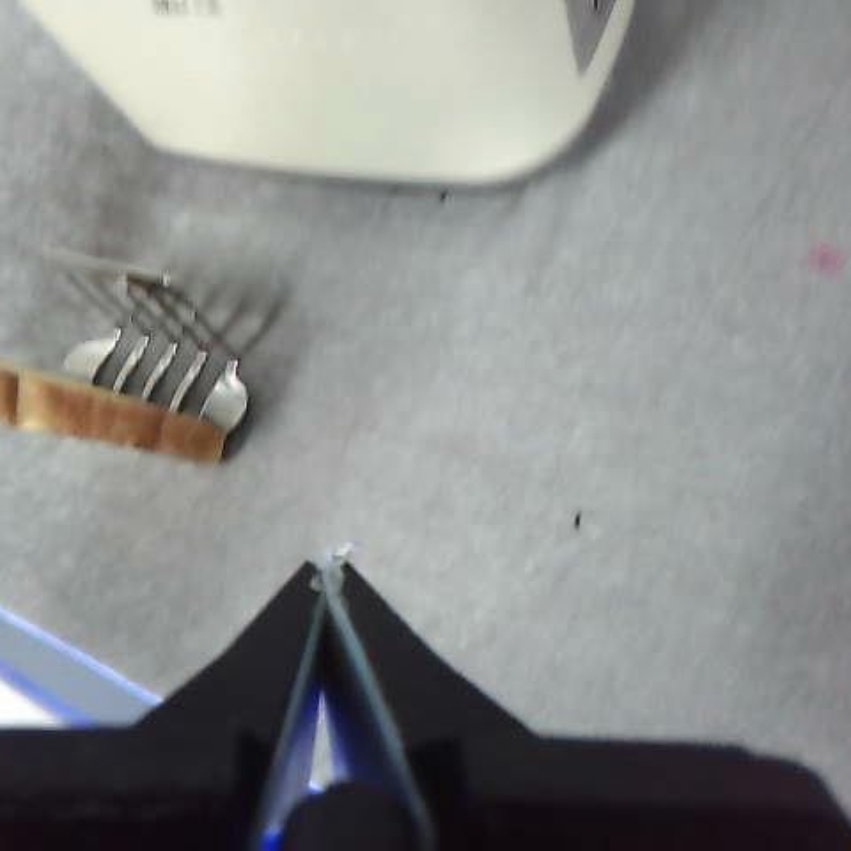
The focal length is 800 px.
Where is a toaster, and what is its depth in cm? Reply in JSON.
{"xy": [344, 80], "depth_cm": 30.2}
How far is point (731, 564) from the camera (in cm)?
27.7
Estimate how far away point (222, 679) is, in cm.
8.9
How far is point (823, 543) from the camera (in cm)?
26.8
